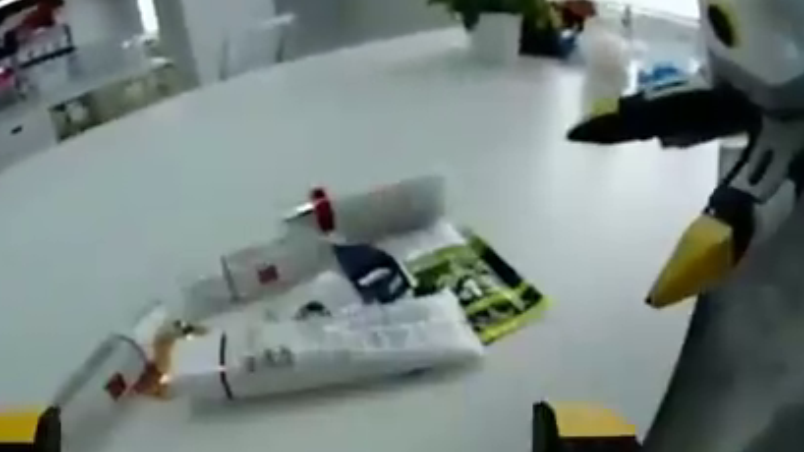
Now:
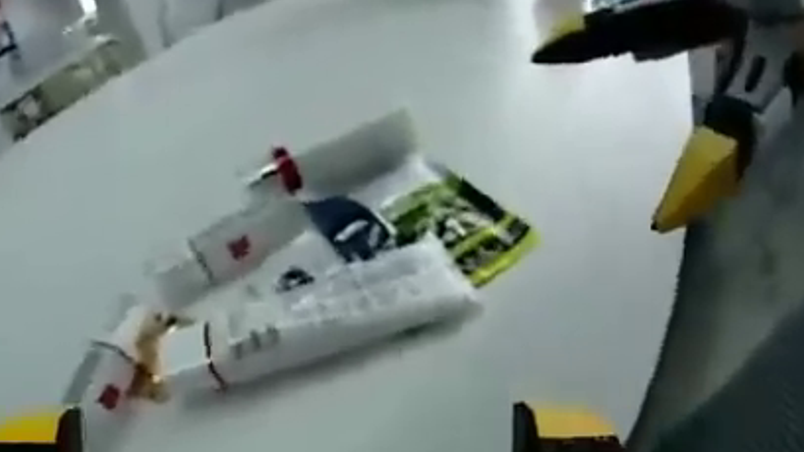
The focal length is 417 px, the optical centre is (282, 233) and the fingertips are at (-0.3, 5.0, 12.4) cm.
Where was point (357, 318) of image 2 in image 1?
[369, 354]
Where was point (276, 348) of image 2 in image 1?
[288, 369]
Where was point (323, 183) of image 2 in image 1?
[354, 230]
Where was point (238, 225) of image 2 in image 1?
[269, 253]
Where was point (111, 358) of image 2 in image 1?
[126, 351]
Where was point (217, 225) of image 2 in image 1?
[248, 249]
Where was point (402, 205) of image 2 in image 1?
[425, 260]
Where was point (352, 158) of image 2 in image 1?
[384, 211]
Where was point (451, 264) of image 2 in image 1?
[463, 319]
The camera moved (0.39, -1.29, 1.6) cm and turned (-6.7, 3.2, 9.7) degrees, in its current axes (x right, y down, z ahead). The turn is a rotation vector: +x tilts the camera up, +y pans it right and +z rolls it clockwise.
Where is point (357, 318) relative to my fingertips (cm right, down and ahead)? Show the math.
In image 1: (369, 354)
Lens distortion: too large to triangulate
Estimated depth ≈ 22.0 cm
Right of the camera = (x - centre x) · depth / focal length = (357 - 282) · 22.0 / 417 = 4.0 cm
Down from the camera = (y - centre y) · depth / focal length = (318 - 233) · 22.0 / 417 = 4.5 cm
Offset = (right, down, depth) - fingertips = (4.0, 4.5, 22.0) - (-0.3, 5.0, 12.4) = (4.3, -0.5, 9.6) cm
Between the fingers? no
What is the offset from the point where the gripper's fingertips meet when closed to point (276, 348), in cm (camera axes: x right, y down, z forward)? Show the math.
In image 1: (288, 369)
Lens distortion: small
Without the rotation = (288, 369) rotated by (6.7, -3.2, -9.7) degrees = (283, 316)
Disparity in y = 316 - 348 = -32 px
Pixels from centre = 316 - 233 = 83 px
Depth = (focal length · move down - pixels from centre · move ahead) / disparity = (417 · (-1.29) - 83 · 1.6) / (-32) = (-537.93 - 132.8) / (-32) = -670.73 / (-32) = 21.0 cm
Right of the camera ≈ -0.3 cm
Down from the camera ≈ 6.0 cm
Offset = (right, down, depth) - fingertips = (-0.3, 6.0, 21.0) - (-0.3, 5.0, 12.4) = (0.0, 1.0, 8.6) cm
Between the fingers? no
